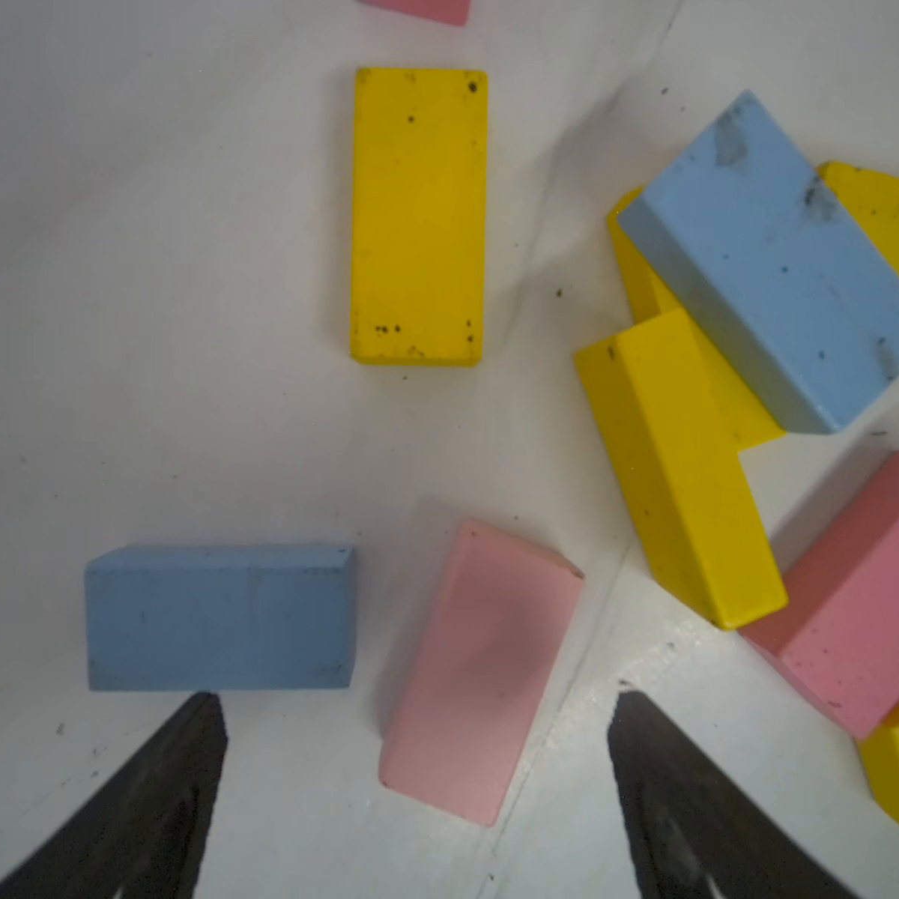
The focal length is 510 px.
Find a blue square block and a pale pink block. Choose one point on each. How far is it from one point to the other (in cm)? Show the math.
Blue square block: pixel (738, 226), depth ≈ 9.6 cm
Pale pink block: pixel (509, 591), depth ≈ 11.4 cm
Gap across the image ≈ 8.1 cm
Depth gap = 11.4 - 9.6 = 1.8 cm
Straight-line distance = √(gap across the image² + depth gap²) = √(8.1² + 1.8²) = 8.3 cm
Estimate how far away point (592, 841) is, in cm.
13.2
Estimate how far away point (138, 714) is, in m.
0.130
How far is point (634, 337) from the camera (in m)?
0.097
